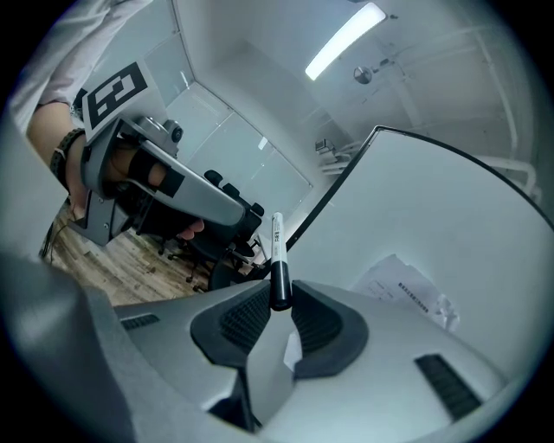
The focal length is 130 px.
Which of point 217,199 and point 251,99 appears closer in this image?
point 217,199

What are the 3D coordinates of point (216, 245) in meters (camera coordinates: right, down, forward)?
(-0.871, 0.366, 1.666)

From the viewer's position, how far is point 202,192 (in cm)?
9.2

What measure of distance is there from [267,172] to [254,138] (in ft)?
2.497

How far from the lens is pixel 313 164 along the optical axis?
2.868 meters

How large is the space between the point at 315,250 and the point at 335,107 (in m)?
2.949

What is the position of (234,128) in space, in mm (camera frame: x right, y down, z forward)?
(-918, -1784, 2210)

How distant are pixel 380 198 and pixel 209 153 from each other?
279.5cm

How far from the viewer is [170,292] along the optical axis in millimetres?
977

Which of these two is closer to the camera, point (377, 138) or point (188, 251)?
point (377, 138)

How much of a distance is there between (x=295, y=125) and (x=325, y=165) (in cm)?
110.9

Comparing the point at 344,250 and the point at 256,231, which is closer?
the point at 344,250

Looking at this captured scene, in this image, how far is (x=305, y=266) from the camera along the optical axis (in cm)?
26.5

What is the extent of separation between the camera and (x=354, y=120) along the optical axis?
192.8 centimetres

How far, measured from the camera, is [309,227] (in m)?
0.303

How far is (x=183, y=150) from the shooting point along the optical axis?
6.624 feet

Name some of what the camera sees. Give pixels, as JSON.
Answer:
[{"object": "whiteboard", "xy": [433, 216]}]

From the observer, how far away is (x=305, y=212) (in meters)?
3.085
